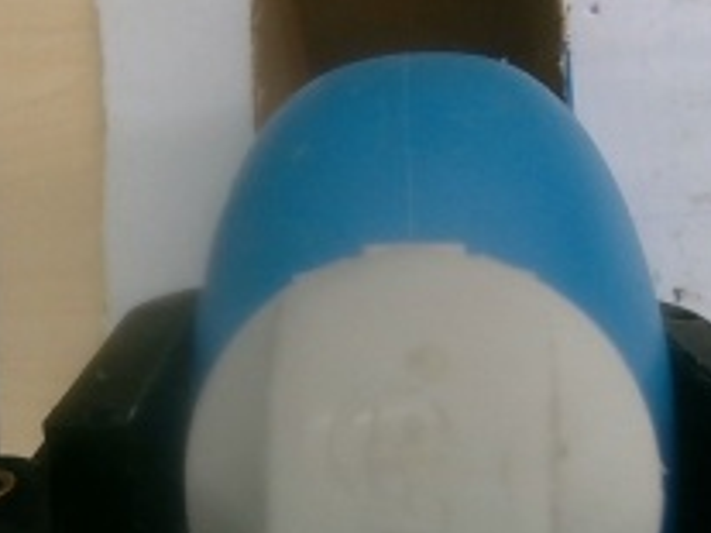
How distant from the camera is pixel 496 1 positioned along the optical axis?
329mm

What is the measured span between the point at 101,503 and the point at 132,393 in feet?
0.04

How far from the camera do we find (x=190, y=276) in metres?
0.40

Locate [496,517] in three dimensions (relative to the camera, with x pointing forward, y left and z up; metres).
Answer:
(0.055, -0.011, -0.019)

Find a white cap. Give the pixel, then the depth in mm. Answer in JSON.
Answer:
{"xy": [431, 476], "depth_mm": 56}

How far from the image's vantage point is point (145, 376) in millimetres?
79

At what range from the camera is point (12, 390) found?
418 mm

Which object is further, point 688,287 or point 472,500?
point 688,287

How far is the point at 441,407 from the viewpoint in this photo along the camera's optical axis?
0.190ft

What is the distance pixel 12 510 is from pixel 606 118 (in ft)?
1.24

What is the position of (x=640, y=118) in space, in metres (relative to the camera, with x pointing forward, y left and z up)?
(0.392, -0.146, 0.075)

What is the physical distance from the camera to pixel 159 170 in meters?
0.42

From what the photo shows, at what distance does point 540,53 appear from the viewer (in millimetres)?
260

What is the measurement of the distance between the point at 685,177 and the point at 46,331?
356mm

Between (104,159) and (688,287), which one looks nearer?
(688,287)

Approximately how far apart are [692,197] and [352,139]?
34.5cm

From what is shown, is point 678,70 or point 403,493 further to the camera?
point 678,70

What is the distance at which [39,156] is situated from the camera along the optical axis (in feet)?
1.43
